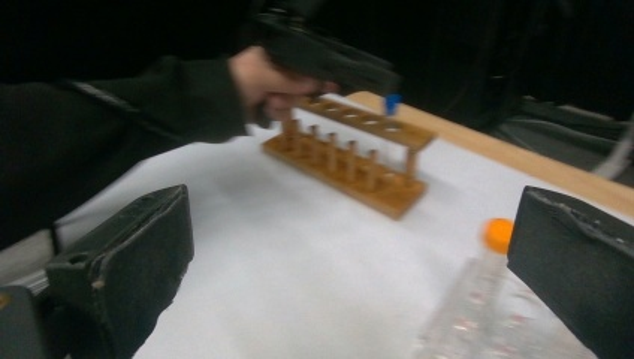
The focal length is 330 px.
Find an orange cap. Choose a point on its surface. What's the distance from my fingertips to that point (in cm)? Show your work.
Where the fingertips would meet: at (342, 198), depth ≈ 11.2 cm
Orange cap: at (498, 228), depth ≈ 19.1 cm
Ahead = object depth - fingertip depth = 19.1 - 11.2 = 7.9 cm
Right of the fingertips ≈ 9.9 cm
Down from the fingertips ≈ 2.2 cm
Distance = √(ahead² + right² + down²) = √(7.9² + 9.9² + 2.2²) = 12.9 cm
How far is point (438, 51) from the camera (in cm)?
142.0
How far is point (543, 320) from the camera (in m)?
0.197
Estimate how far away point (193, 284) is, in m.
0.313
